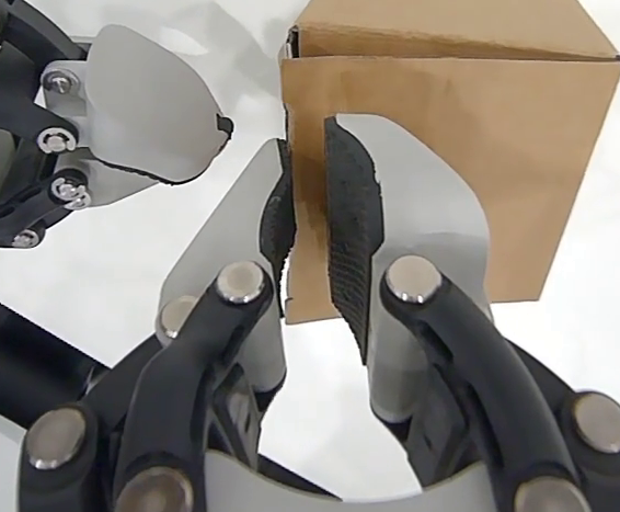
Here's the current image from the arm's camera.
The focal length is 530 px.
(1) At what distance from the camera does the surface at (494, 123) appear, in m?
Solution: Its depth is about 0.116 m.
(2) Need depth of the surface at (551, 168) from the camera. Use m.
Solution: 0.125 m from the camera.
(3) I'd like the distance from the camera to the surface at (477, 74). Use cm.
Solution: The depth is 10.7 cm.
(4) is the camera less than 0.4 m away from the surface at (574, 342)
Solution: Yes.
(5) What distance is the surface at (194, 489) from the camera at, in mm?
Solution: Its depth is about 67 mm.
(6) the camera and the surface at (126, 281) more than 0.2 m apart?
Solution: Yes.
